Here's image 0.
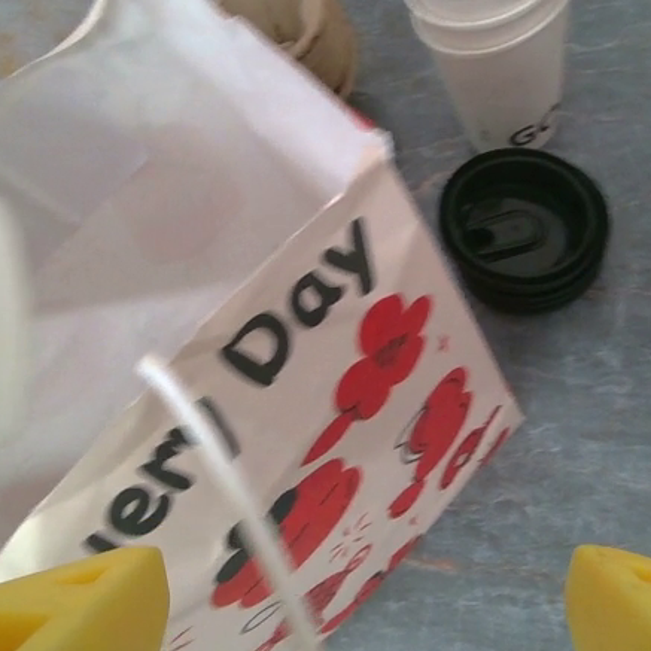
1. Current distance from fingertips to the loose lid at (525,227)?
about 27.7 centimeters
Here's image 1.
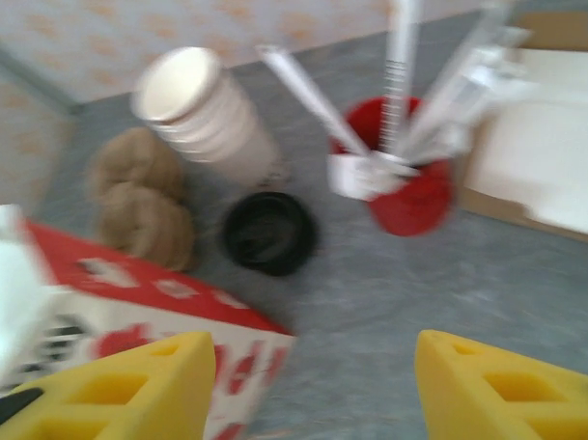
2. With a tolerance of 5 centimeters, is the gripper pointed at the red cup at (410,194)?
nope
